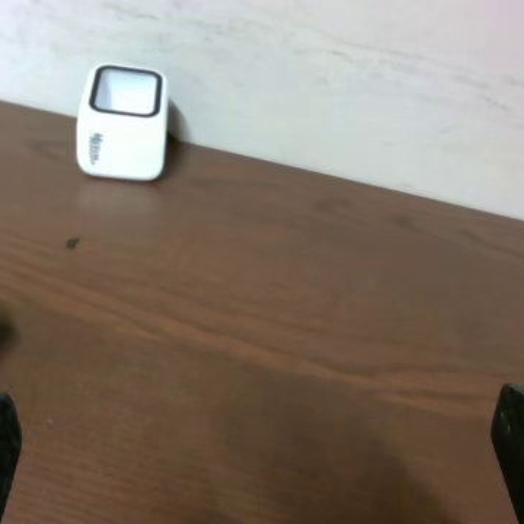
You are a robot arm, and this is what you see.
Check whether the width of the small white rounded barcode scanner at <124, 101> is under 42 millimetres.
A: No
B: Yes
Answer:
A
